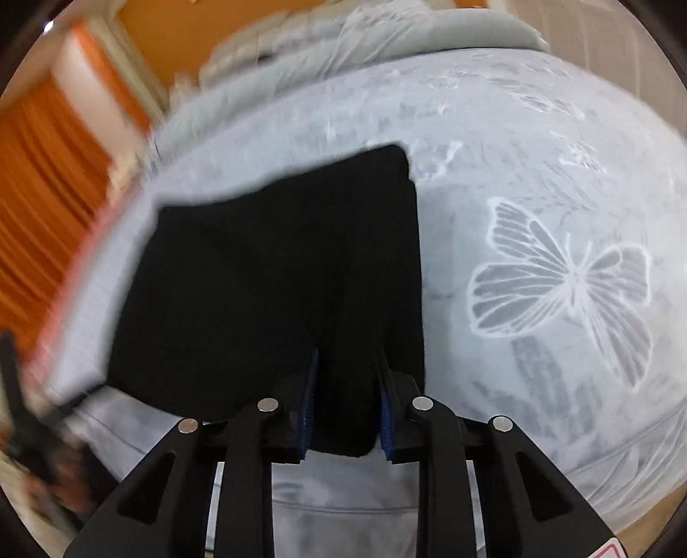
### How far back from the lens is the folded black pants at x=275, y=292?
~176 millimeters

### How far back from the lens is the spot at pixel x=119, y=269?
~437 millimeters

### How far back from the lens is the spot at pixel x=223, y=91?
~801 millimeters

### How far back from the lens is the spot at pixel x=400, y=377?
~94 millimeters

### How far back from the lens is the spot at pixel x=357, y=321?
~138 millimeters

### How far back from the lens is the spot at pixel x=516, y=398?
~105 millimeters

